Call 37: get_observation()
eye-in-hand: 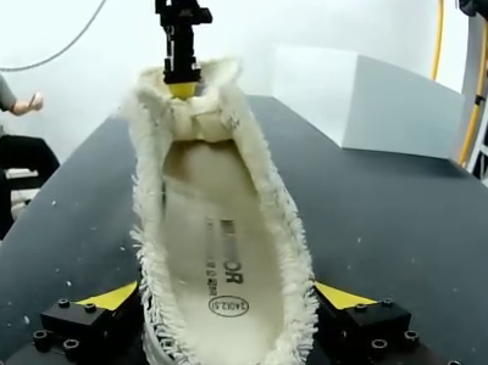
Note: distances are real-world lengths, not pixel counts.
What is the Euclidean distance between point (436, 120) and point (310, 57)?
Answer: 0.262 metres
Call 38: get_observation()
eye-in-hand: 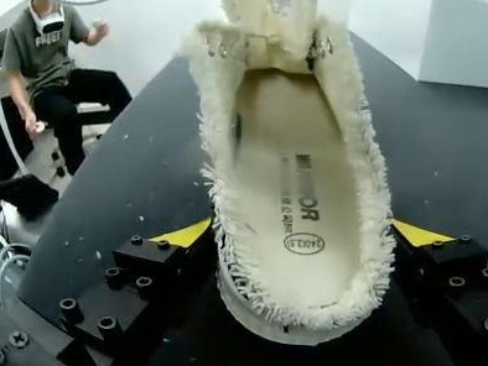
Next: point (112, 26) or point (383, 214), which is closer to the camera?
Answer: point (383, 214)
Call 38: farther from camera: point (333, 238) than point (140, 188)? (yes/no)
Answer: no
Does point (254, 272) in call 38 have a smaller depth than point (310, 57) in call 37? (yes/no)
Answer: yes
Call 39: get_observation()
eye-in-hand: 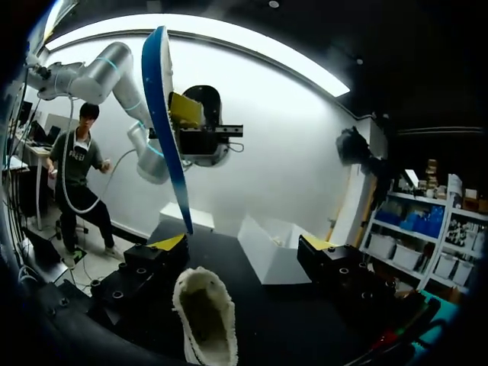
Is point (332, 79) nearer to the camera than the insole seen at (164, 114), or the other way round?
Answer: the insole seen at (164, 114)
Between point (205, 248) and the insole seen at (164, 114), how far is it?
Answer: 0.586 metres
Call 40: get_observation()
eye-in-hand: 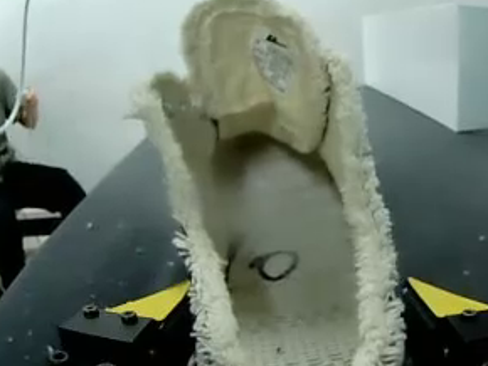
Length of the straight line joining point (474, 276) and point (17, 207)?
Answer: 1.501 metres
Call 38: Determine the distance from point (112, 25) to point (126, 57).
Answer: 0.248 metres
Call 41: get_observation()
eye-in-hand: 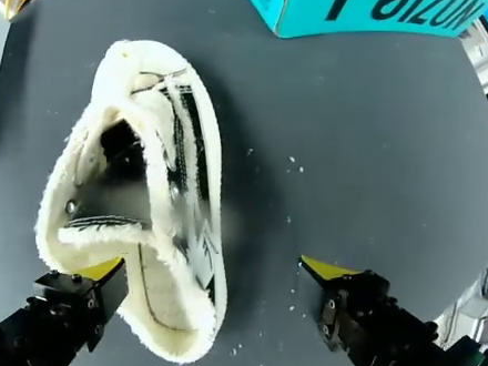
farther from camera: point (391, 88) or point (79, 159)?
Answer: point (391, 88)
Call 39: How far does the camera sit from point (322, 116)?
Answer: 1.883 metres
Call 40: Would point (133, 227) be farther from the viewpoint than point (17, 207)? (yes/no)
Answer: no
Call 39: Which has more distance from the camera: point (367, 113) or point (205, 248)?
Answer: point (367, 113)
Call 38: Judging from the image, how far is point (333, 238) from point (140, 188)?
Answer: 0.133 metres
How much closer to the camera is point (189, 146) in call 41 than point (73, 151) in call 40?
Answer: 1.556 metres
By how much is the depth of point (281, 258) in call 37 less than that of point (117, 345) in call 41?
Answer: 0.073 metres
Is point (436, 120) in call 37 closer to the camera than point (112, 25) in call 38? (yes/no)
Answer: yes
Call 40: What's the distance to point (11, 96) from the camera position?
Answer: 1.196 metres
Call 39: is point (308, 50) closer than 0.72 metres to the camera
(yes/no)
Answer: no
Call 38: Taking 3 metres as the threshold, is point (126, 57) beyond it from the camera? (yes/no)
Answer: no
